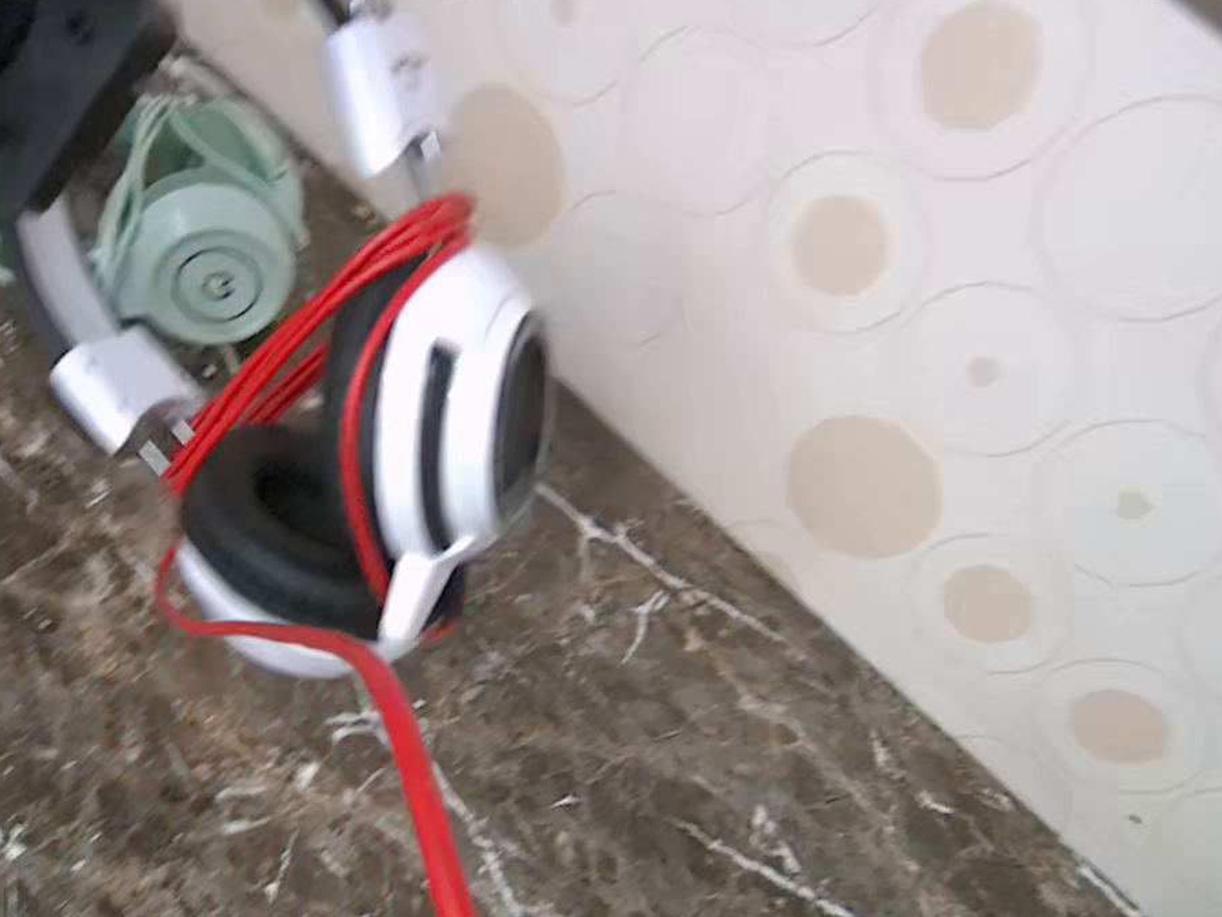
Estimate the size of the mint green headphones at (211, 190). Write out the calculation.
True size ≈ 14.6 cm
Edge pixels: (176, 342), (232, 101)
Size in the image = sqrt((232 - 176)^2 + (342 - 101)^2) = 247 px
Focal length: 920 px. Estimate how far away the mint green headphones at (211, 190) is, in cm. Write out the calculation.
Distance = focal length * true size / size in the image = 920 * 14.6 / 247 = 54.4 cm
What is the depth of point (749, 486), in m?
0.69
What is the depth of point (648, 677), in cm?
60.6
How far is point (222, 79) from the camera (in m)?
0.75
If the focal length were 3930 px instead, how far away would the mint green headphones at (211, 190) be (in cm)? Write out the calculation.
Distance = focal length * true size / size in the image = 3930 * 14.6 / 247 = 232.3 cm
